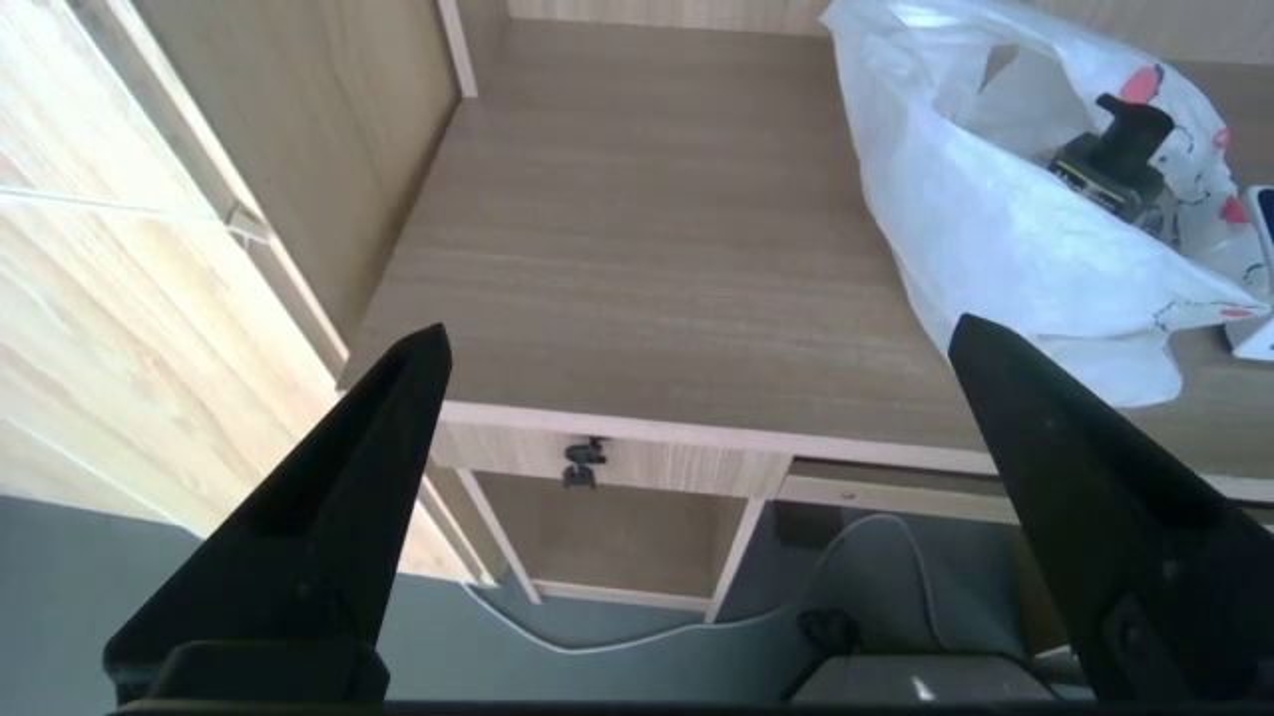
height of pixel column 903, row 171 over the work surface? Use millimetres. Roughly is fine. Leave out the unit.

128

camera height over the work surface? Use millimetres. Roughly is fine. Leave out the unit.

376

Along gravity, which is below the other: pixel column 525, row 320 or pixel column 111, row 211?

pixel column 525, row 320

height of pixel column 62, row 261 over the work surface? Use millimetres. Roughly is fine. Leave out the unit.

48

